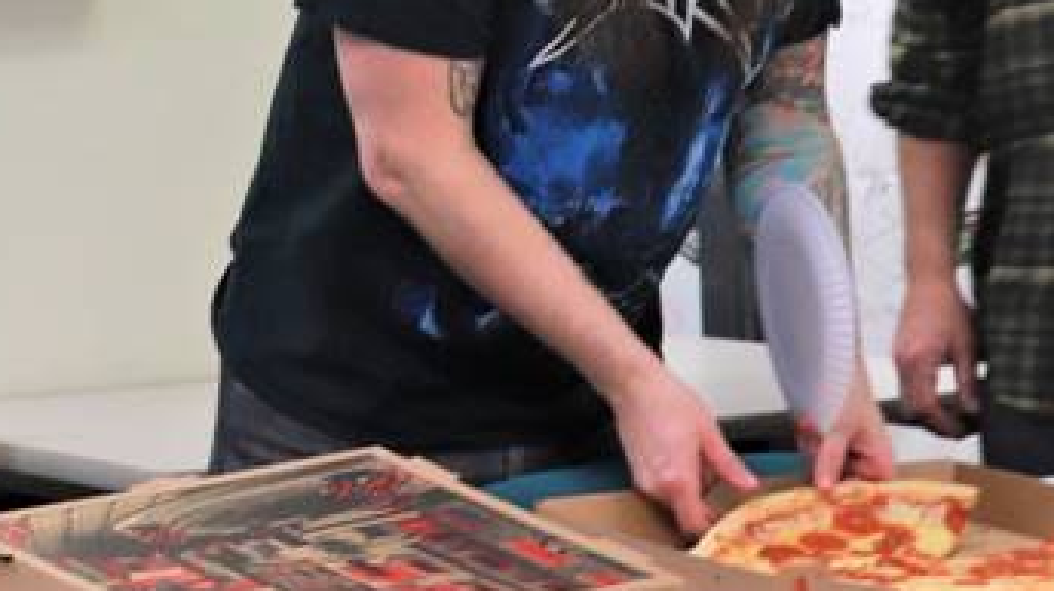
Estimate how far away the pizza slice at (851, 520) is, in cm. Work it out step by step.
Edge pixels: (693, 545), (970, 524)
True span ≈ 21.8 cm
Span in the image = √((970 - 693)² + (545 - 524)²) = 278 px
Focal length ≈ 3380 px
Depth = focal length · true span / span in the image = 3380 · 21.8 / 278 = 265.1 cm
